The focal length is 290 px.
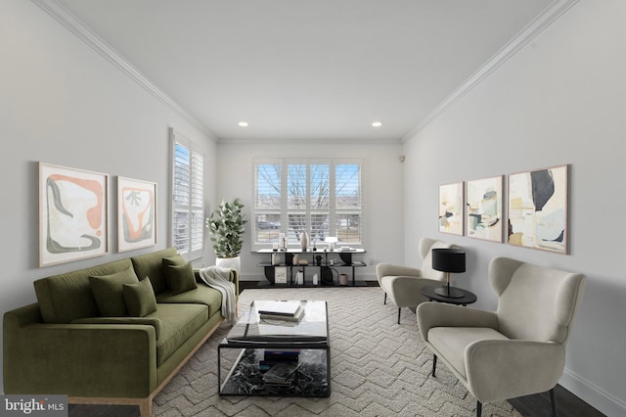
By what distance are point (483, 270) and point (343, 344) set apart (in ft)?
5.98

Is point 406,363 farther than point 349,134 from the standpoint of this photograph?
No

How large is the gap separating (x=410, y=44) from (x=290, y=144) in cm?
368

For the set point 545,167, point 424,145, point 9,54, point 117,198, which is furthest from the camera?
point 424,145

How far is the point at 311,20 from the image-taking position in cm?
244

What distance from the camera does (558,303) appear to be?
189 cm

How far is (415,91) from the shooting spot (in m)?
3.86

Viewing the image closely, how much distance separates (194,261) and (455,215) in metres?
4.26

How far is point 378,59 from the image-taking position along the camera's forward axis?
3.04m

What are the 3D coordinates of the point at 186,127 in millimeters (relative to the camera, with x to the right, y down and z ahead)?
(-2072, -1320, 4727)

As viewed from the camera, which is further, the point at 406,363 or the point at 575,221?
the point at 406,363

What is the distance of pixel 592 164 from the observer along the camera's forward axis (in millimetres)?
2090

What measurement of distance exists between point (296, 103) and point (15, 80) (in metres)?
2.94

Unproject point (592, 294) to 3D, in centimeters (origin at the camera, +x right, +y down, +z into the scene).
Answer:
(203, 62, 210)

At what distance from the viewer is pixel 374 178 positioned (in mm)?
6215

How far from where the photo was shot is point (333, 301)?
15.5 feet

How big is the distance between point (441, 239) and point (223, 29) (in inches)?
155

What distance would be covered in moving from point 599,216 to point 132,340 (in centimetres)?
335

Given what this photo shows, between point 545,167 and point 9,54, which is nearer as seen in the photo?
point 9,54

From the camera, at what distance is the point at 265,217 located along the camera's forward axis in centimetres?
618

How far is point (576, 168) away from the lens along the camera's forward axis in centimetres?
221

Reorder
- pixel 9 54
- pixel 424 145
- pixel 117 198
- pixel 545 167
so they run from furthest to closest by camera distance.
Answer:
1. pixel 424 145
2. pixel 117 198
3. pixel 545 167
4. pixel 9 54

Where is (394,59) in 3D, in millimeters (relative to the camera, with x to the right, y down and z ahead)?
(862, -1575, 3051)
